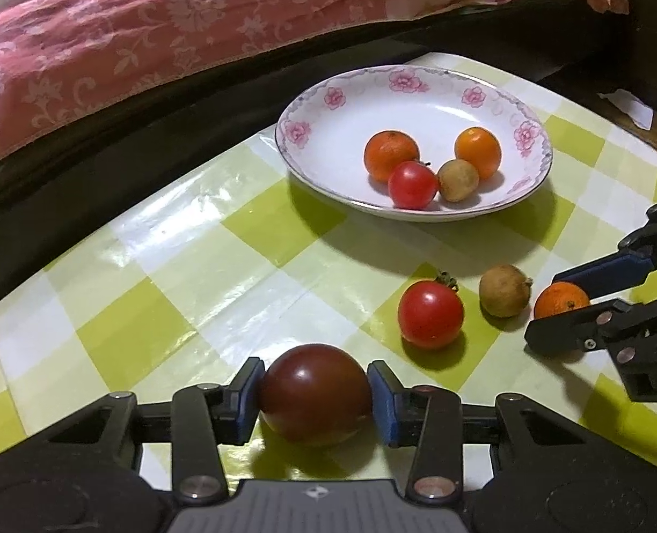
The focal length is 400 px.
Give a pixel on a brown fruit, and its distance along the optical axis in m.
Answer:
[504,289], 0.178 m

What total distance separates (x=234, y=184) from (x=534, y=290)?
0.202 metres

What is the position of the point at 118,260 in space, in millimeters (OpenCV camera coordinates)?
(-133, -4, 229)

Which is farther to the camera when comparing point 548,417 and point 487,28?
point 487,28

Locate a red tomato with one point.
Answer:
[430,313]

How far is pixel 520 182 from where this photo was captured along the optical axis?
0.225 meters

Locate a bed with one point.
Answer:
[109,27]

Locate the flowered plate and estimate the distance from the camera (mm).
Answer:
(413, 84), 307 mm

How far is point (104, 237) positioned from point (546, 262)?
0.280m

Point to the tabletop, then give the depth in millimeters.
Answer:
[184,246], 235 millimeters

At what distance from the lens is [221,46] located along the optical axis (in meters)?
0.262

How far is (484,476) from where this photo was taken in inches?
5.47

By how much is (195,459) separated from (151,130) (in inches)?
9.66

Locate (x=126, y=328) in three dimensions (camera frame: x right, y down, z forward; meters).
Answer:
(-0.111, 0.034, 0.198)

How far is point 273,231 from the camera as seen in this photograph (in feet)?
0.787

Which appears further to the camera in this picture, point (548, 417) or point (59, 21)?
point (59, 21)

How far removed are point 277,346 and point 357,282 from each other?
0.055 m

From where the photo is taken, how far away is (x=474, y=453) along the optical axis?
147 mm

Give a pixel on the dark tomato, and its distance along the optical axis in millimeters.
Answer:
[315,394], 125 millimeters

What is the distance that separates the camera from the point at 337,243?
0.761 ft

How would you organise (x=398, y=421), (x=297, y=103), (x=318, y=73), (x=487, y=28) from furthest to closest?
(x=487, y=28), (x=318, y=73), (x=297, y=103), (x=398, y=421)

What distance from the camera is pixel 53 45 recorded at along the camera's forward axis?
183mm

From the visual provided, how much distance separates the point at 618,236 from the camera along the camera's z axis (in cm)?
21.6
